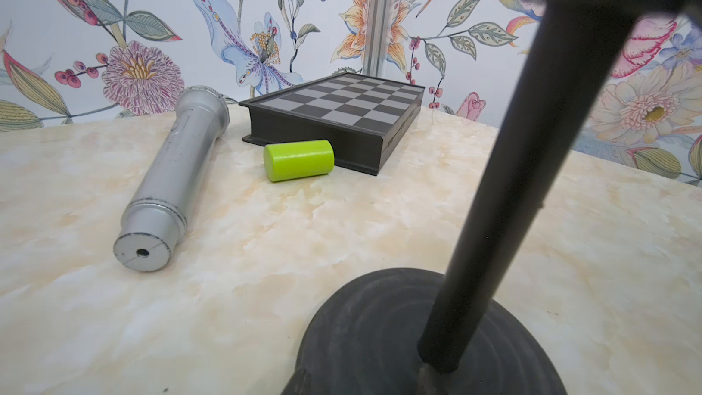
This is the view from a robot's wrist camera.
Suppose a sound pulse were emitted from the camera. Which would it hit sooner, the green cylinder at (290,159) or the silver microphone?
the silver microphone

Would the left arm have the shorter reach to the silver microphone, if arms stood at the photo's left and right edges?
yes

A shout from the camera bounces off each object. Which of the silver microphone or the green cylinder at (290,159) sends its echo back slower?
the green cylinder

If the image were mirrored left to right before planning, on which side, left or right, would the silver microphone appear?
right

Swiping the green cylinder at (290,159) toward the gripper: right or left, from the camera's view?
right

